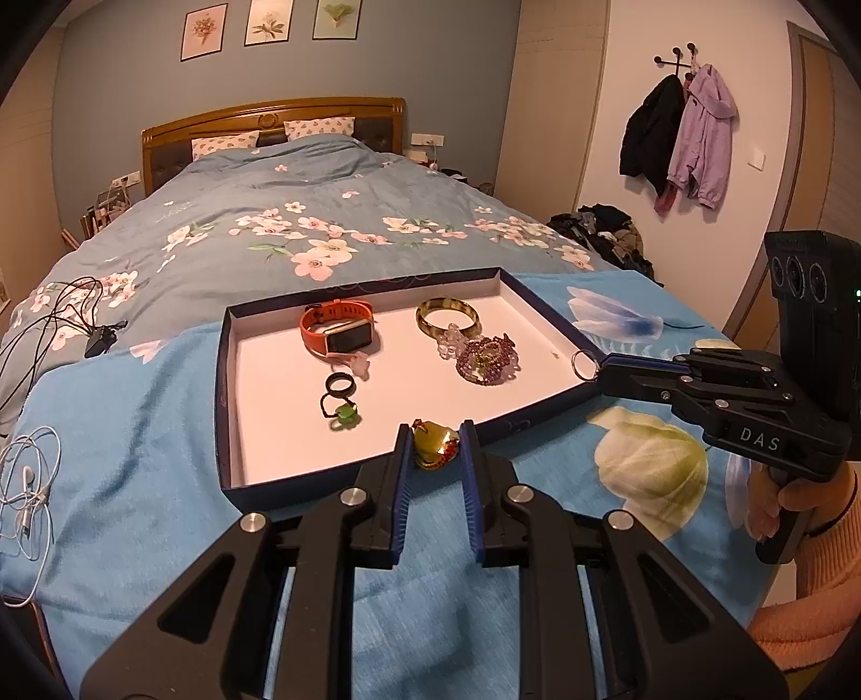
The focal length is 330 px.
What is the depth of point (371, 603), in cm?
12.8
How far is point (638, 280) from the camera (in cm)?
50.3
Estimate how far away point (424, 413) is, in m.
0.23
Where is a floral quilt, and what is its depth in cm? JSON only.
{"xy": [309, 212], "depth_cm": 78.6}
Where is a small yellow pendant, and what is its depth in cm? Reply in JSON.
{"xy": [435, 441], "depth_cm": 12.3}
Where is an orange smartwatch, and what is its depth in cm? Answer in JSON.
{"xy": [345, 338], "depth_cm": 26.2}
